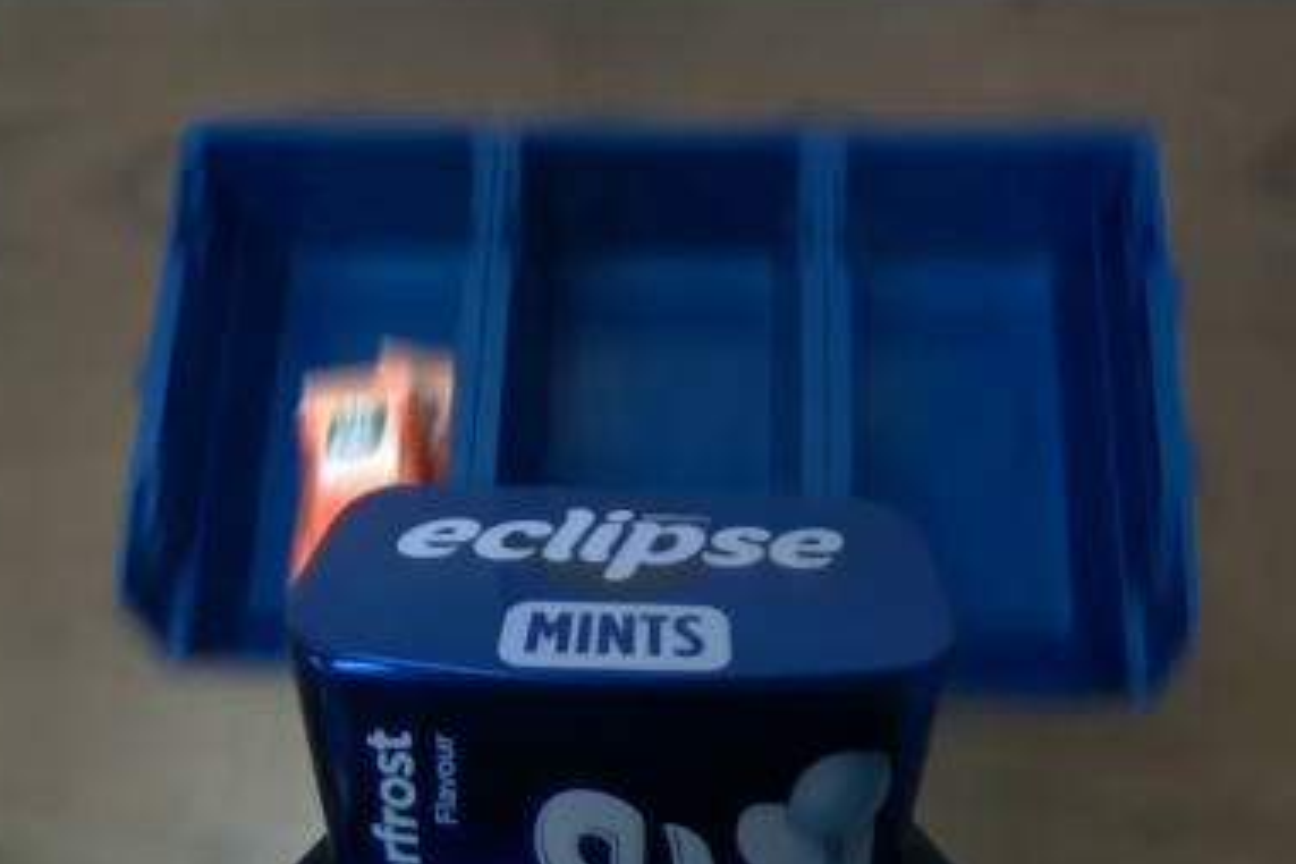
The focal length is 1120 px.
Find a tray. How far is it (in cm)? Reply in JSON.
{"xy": [1154, 426], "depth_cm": 31.2}
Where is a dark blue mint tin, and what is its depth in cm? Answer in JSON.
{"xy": [624, 733], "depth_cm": 5.8}
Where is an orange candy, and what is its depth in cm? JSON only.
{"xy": [369, 430], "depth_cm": 34.5}
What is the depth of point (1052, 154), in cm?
33.8
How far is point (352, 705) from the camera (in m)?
0.059
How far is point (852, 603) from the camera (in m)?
0.063
